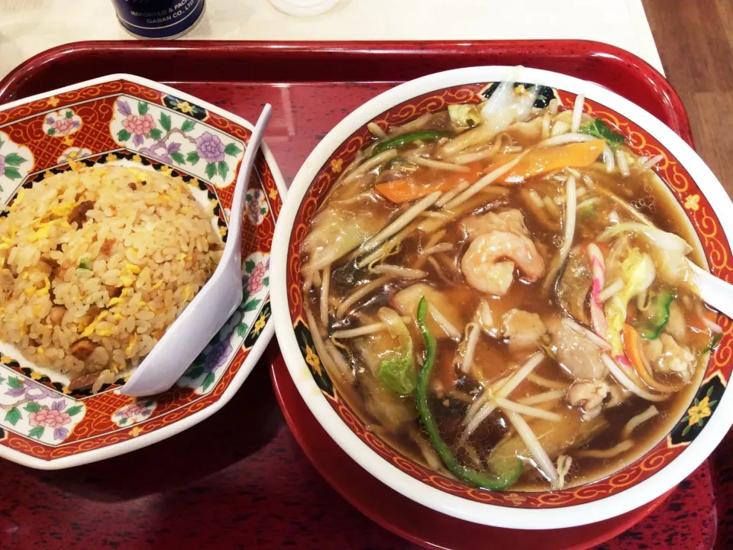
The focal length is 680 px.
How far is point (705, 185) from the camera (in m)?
0.310
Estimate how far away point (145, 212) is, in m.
0.349
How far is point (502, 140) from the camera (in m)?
0.342
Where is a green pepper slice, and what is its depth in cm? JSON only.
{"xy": [431, 426], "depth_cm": 28.8}
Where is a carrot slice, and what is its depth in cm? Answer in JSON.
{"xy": [552, 160], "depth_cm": 33.7}
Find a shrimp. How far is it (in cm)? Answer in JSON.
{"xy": [500, 270], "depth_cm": 30.8}
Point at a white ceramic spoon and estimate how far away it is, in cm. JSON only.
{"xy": [205, 301], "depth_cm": 30.6}
